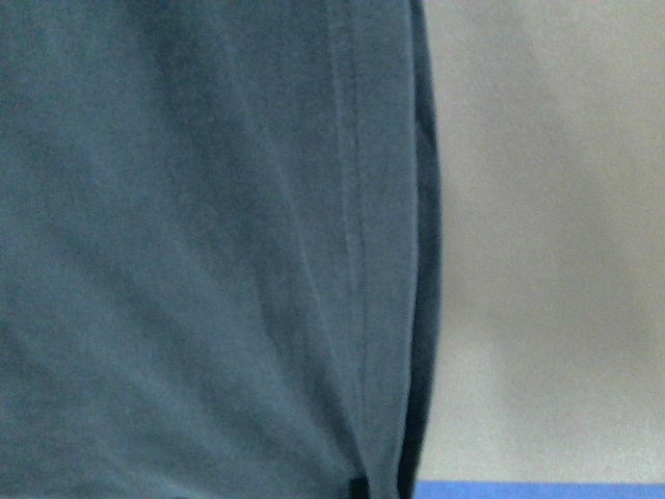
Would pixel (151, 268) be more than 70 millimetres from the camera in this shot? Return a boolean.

True

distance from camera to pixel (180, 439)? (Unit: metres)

Approximately 0.168 metres

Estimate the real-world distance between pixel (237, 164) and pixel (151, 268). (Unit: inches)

Approximately 2.0 inches

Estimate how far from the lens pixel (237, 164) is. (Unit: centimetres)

Approximately 15.6 centimetres

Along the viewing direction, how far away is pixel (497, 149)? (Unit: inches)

Approximately 5.5 inches

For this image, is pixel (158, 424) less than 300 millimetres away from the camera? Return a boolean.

True

